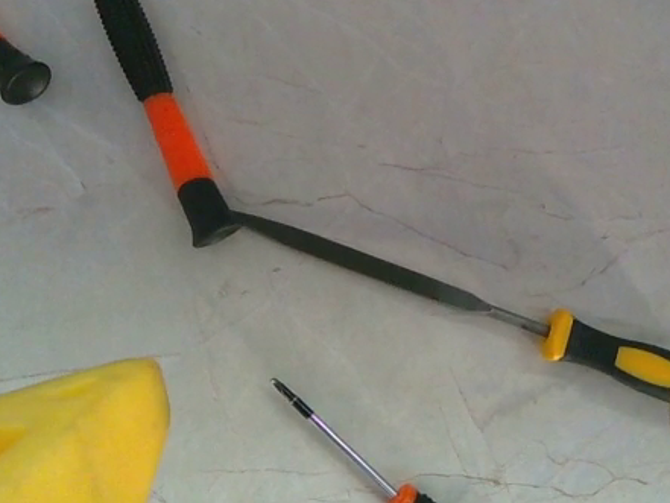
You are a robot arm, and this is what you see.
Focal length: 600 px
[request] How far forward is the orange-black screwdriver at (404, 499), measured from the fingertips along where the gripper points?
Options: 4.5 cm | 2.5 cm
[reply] 4.5 cm
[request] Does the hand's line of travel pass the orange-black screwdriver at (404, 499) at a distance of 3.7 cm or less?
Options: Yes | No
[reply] No
